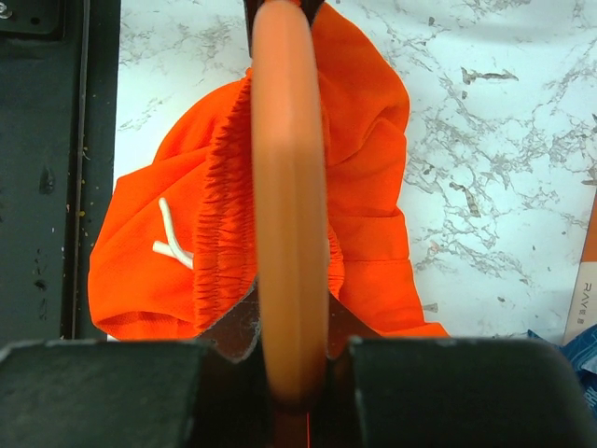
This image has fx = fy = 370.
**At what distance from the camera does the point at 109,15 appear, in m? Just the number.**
0.293

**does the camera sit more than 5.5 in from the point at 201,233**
Yes

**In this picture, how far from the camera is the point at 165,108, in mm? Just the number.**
287

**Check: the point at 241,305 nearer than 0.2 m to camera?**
Yes

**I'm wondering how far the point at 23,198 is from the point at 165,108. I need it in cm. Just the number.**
12.0

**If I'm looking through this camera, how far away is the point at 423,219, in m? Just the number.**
0.312

